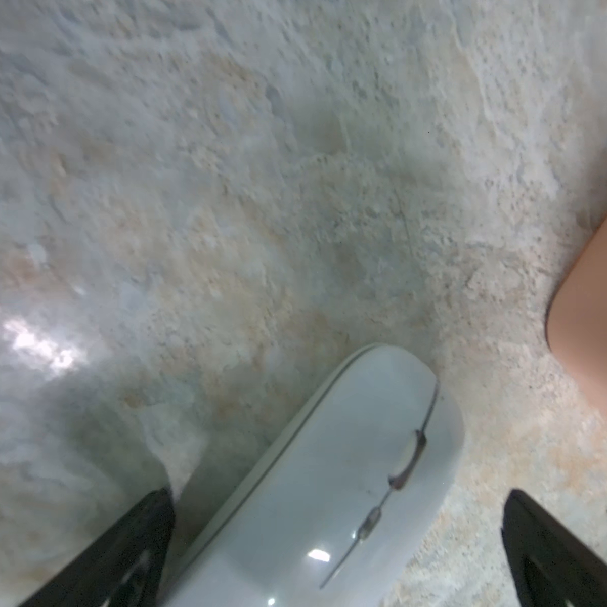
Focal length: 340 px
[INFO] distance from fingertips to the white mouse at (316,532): 1.0 cm
